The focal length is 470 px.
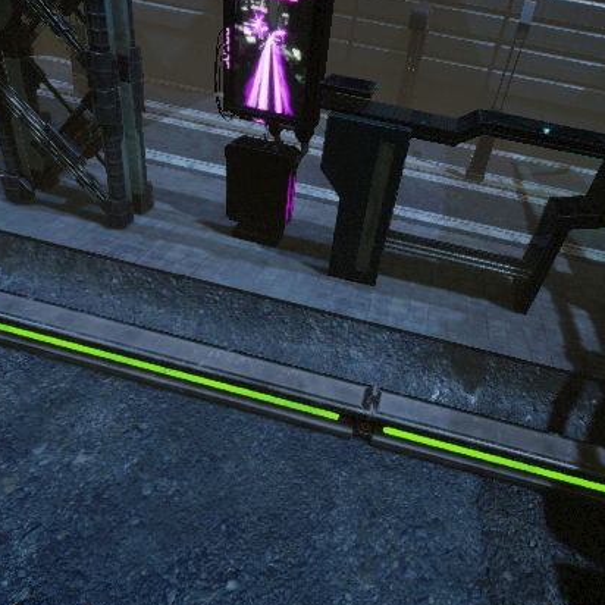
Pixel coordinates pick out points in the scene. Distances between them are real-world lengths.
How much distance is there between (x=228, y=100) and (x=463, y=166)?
11.4 meters

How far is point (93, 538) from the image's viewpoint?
21.8ft

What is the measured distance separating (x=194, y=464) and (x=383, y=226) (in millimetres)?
5671

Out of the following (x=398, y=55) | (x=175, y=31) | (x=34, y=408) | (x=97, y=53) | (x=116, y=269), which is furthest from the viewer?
(x=175, y=31)

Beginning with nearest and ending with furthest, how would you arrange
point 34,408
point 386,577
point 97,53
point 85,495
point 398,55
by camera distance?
point 386,577 → point 85,495 → point 34,408 → point 97,53 → point 398,55

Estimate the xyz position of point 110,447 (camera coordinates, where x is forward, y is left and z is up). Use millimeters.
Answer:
(7807, 3043, -2317)

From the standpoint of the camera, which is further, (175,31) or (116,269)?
(175,31)

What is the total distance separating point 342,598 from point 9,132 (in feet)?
36.9

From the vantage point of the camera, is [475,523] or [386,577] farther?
[475,523]

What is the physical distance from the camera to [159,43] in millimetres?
22076

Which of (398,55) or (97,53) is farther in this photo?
(398,55)

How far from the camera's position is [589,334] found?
9798 mm

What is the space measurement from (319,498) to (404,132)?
6440 millimetres

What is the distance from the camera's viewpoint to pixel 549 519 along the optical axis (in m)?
7.42

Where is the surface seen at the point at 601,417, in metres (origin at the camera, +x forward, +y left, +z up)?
(8.68, -5.76, -2.22)

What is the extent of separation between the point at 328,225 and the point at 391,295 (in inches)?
130

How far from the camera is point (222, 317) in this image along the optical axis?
9.87 meters

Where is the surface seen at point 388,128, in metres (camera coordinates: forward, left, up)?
(8.45, -1.59, 3.18)

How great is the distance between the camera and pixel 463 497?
761 cm

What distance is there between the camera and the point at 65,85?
65.6 ft

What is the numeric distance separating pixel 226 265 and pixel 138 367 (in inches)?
113

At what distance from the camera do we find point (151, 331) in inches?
355

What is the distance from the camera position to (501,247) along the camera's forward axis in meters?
12.7
